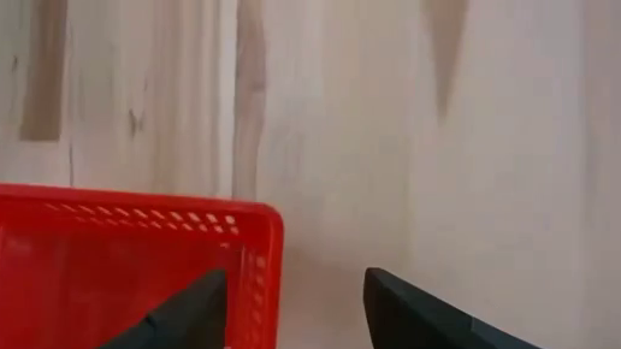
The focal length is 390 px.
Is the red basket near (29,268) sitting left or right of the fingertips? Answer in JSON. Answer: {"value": "left"}
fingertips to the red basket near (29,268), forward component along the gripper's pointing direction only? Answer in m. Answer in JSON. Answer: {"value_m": 0.082}
